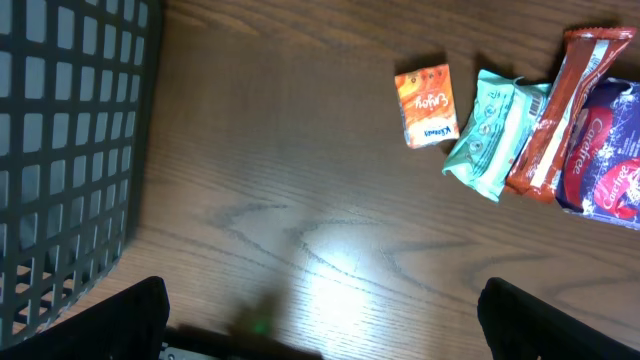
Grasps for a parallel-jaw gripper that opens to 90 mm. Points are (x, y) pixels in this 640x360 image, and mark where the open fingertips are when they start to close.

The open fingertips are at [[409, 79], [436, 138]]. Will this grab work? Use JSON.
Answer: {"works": false, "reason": "too_narrow"}

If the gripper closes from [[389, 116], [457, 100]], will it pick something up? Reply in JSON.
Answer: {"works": true}

